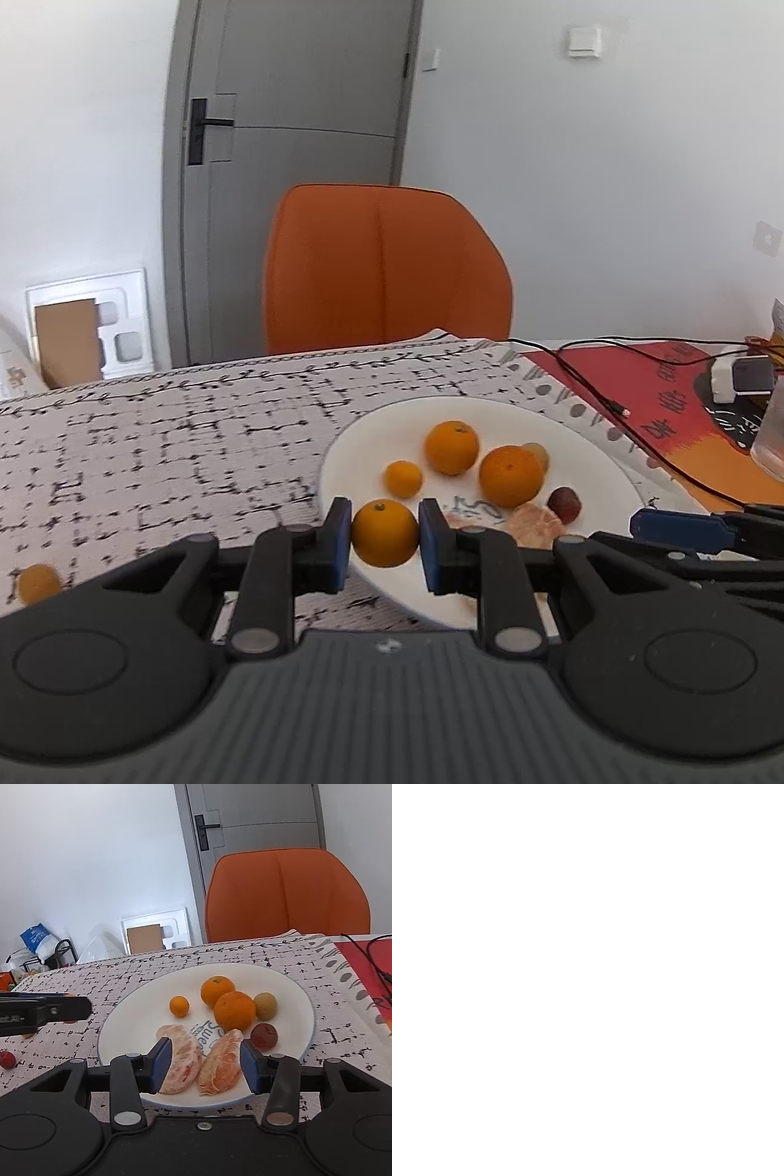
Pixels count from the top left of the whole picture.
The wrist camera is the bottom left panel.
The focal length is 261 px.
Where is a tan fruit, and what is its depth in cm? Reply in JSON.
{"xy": [265, 1006], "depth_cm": 25.3}
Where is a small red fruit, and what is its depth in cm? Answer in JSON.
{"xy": [6, 1059], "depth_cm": 24.8}
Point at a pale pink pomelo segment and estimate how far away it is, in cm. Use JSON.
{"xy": [182, 1065], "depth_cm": 20.7}
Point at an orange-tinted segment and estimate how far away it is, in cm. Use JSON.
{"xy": [222, 1065], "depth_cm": 20.1}
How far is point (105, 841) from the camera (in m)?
1.456
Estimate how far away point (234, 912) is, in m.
0.657
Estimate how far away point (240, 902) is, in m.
0.662
